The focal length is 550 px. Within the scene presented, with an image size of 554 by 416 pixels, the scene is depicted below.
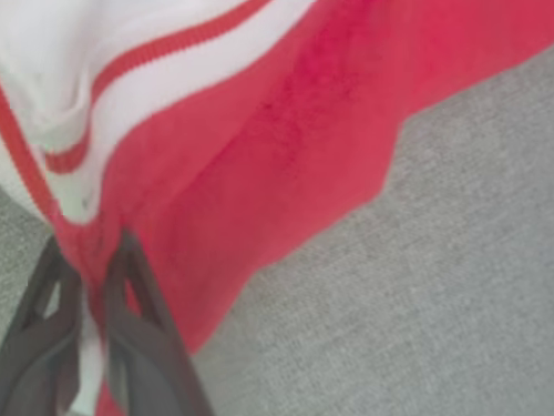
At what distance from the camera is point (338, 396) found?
0.160 meters

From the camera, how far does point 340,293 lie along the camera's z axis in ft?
0.503

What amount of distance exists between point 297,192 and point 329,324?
39 millimetres

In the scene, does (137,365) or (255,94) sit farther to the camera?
(255,94)

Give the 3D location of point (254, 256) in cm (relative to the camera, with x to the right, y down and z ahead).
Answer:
(-0.6, 1.2, 13.9)

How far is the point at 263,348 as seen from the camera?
0.484 feet

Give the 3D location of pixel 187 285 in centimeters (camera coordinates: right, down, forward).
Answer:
(-2.1, 1.9, 13.3)

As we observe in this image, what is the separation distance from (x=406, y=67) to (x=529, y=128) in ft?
0.142

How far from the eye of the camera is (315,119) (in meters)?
0.138

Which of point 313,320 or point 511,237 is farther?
point 511,237

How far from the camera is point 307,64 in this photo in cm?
13.6

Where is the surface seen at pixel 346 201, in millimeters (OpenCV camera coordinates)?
(17, -2, 147)

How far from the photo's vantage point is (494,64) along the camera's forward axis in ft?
0.518

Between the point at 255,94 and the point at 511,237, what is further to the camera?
the point at 511,237

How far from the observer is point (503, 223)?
17.0cm

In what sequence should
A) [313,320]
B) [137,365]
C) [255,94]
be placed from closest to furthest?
[137,365] < [255,94] < [313,320]

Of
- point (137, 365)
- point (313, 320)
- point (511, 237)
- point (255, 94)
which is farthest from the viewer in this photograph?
point (511, 237)

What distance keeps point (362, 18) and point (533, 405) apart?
0.132 m

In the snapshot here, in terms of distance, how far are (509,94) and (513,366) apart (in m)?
0.080

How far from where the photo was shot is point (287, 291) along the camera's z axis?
14.7 centimetres

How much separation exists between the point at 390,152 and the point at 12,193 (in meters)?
0.094

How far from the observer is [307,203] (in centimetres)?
14.2
